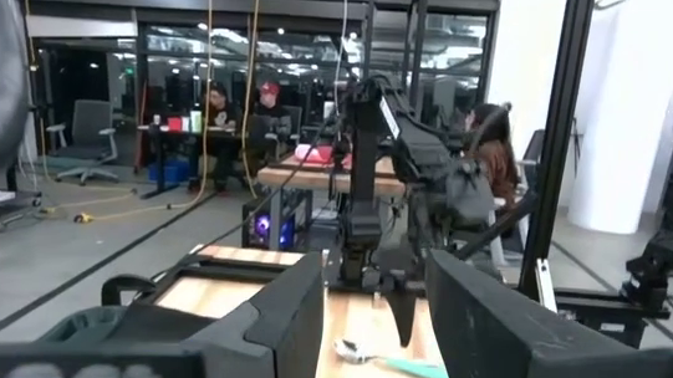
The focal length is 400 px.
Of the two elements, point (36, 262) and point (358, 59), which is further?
point (358, 59)

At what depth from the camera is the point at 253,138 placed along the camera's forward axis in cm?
383.4

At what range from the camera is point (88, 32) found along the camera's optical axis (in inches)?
165.61

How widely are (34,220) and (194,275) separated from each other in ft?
10.949

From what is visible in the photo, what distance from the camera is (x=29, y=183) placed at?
13.254ft

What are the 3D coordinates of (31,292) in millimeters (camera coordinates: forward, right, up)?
(2258, -1720, -587)

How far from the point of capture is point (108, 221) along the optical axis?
11.350 ft

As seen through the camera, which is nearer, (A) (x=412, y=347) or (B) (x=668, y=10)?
(A) (x=412, y=347)

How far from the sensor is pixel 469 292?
3.06 inches

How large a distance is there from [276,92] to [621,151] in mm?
3251

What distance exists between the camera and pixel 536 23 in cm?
364.0

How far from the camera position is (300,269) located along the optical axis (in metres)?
0.091

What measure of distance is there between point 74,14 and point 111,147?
1383mm

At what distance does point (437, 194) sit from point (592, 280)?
3057 millimetres

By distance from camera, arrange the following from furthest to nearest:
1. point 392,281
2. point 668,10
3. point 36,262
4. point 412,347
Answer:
point 668,10, point 36,262, point 412,347, point 392,281

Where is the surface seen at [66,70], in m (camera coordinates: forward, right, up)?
(4.331, -2.883, 1.267)

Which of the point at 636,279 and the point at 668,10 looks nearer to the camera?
the point at 636,279

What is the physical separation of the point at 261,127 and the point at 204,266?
305.5cm

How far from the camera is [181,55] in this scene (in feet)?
13.671

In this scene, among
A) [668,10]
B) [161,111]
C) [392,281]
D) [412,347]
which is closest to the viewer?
[392,281]

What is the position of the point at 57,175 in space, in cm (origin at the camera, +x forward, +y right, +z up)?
(450.5, -311.2, 14.4)

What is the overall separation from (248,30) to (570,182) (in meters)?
3.568

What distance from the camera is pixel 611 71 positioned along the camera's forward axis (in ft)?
11.815
